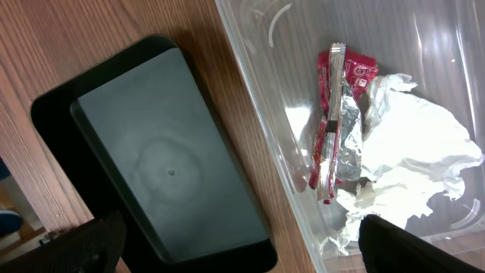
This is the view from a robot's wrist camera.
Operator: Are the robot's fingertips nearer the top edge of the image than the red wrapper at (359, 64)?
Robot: no
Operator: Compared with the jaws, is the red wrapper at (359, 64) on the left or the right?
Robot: right
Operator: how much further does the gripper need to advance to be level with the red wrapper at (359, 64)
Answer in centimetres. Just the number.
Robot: 13.4
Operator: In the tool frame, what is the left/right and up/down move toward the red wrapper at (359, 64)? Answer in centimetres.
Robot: right by 9.5, then up by 3.7
